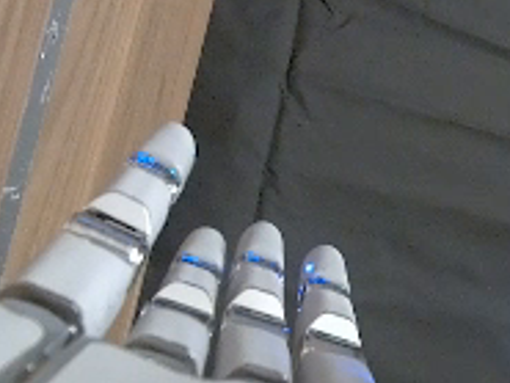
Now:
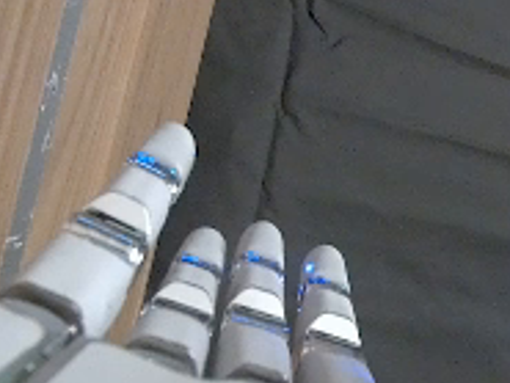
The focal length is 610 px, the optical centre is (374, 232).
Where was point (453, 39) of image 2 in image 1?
[461, 22]
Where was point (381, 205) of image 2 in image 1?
[386, 188]
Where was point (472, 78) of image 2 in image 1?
[480, 61]
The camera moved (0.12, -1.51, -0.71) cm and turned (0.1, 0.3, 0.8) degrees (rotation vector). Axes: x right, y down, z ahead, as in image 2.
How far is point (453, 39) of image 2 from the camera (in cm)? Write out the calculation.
Match in image 1: (461, 22)
Lens distortion: small, but non-square pixels can throw off triangulation
Depth by eye: about 68.3 cm
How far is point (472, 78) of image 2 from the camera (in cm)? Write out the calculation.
Match in image 1: (480, 61)
Lens distortion: small, but non-square pixels can throw off triangulation
Depth by eye: about 68.9 cm
